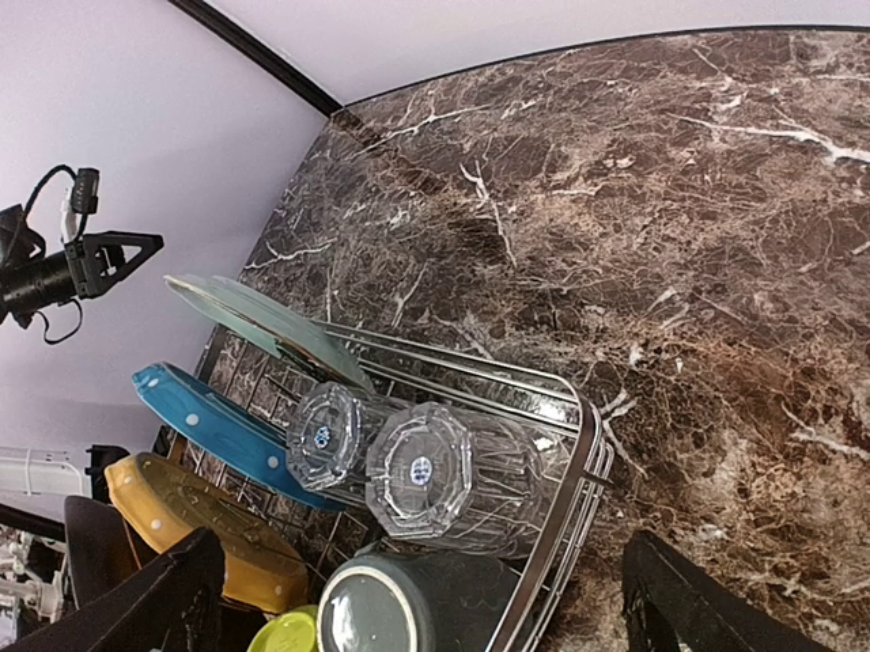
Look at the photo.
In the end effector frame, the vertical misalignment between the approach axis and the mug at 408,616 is 10.2 centimetres down.
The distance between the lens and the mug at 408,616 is 17.6 centimetres.
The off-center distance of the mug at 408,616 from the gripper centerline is 0.7 centimetres to the left.
